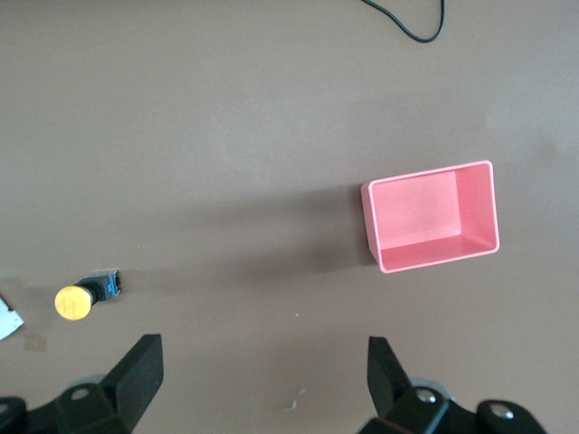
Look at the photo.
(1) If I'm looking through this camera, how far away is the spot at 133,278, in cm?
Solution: Somewhere near 45.9 cm.
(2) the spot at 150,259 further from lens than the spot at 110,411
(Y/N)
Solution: Y
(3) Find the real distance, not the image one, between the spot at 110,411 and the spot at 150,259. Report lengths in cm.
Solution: Around 37.9 cm.
